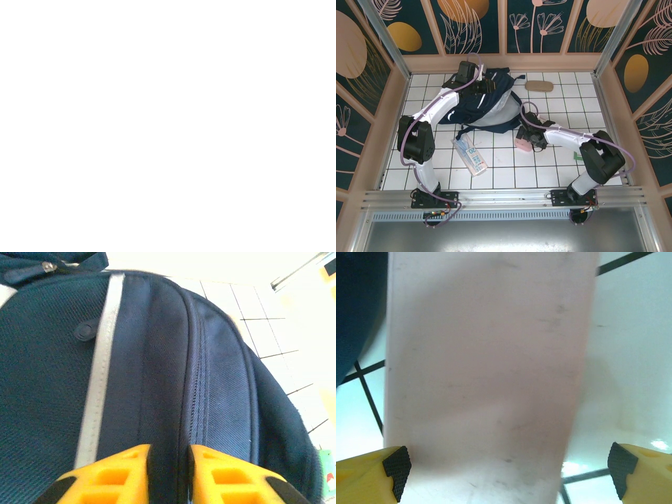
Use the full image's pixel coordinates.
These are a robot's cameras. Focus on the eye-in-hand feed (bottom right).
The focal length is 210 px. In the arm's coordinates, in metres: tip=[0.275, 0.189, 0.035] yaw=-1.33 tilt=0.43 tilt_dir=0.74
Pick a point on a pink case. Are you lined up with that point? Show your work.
Pink case: at (488, 356)
Where the gripper would land: (508, 456)
Gap right in the image ≈ -0.006 m
Gap up in the image ≈ 0.045 m
Image right, in the arm's axes = (cos(yaw), sin(yaw)) = (cos(-1.33), sin(-1.33)) = (0.238, -0.971)
Image up, in the arm's axes = (-sin(yaw), cos(yaw)) = (0.971, 0.238)
Move = gap right × image right + gap up × image up = -0.006 × (0.238, -0.971) + 0.045 × (0.971, 0.238) = (0.042, 0.017) m
Target = tip + move = (0.275, 0.189) + (0.042, 0.017) = (0.317, 0.206) m
Distance to move = √(0.042² + 0.017²) = 0.045 m
Lined up (within 0.02 m)? 0.045 ≥ 0.02, so no
